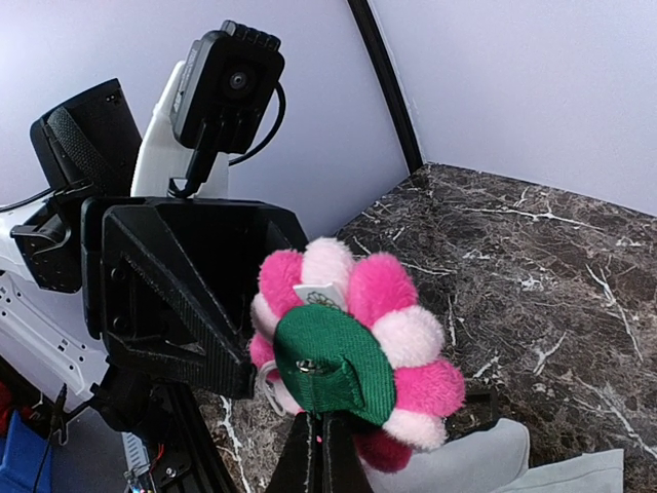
narrower than 3 cm, the pink petal @ 382,288? (yes/no) Answer: Yes
the depth at the pink petal @ 382,288? Answer: 8.0 cm
